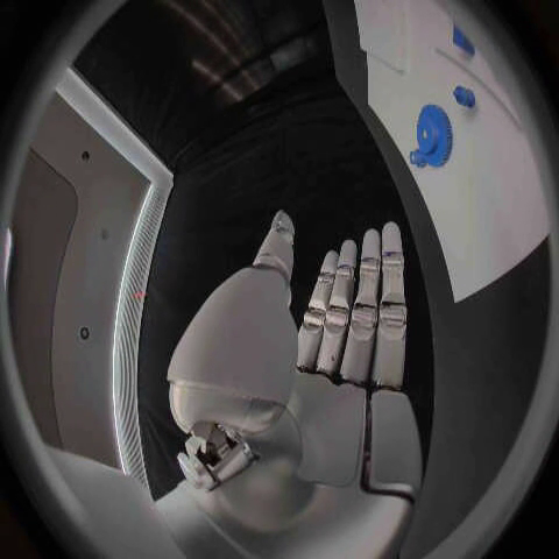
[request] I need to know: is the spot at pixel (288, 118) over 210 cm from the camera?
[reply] Nope
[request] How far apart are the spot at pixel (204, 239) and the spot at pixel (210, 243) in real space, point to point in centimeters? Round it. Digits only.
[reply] 7
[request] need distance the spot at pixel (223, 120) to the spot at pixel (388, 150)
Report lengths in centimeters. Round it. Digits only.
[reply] 131
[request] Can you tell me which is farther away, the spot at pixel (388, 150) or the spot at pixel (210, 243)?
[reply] spot at pixel (210, 243)
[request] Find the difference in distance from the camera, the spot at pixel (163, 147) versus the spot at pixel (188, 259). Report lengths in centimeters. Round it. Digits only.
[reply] 14
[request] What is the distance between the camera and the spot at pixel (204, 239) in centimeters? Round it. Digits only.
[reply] 90
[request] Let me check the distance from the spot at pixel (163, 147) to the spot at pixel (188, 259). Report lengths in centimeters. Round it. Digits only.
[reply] 106
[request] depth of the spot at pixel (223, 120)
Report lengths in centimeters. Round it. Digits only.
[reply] 98
